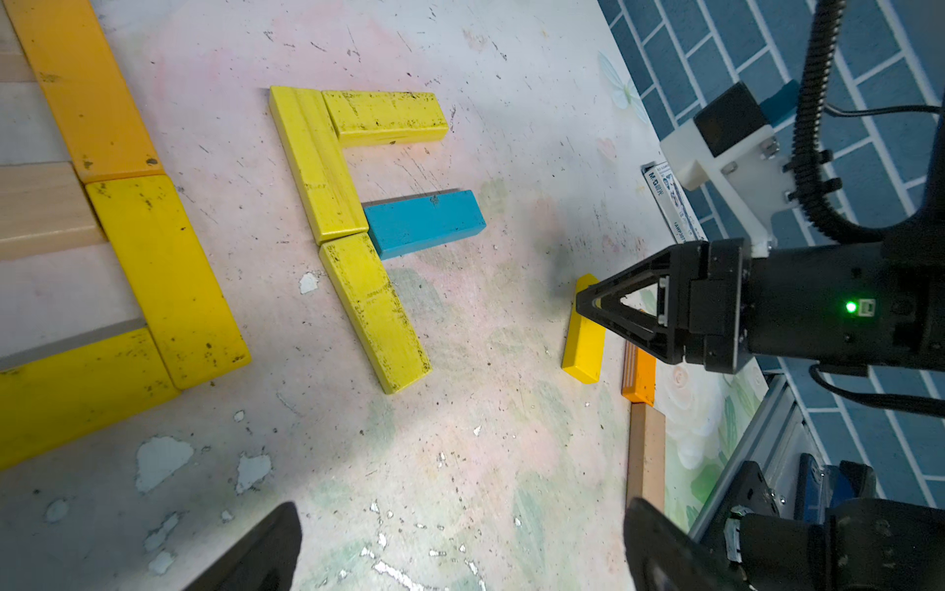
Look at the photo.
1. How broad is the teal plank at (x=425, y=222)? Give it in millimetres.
About 35 millimetres, judging by the image.
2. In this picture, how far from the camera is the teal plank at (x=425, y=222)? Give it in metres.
The depth is 0.223 metres.
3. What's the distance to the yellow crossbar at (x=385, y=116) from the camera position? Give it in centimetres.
22.7 centimetres, roughly.
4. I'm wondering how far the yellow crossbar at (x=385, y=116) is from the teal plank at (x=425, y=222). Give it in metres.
Best guess: 0.075 metres.
